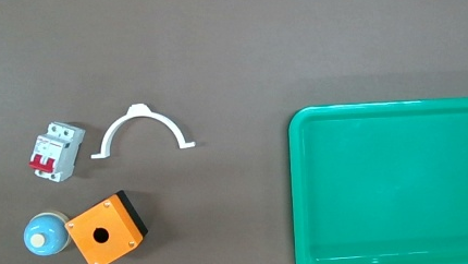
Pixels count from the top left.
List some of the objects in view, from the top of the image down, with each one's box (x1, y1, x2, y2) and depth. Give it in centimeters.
- white curved plastic part: [91, 104, 196, 159], 61.7 cm
- white circuit breaker: [29, 122, 85, 182], 56.6 cm
- blue round object: [23, 214, 70, 256], 59.7 cm

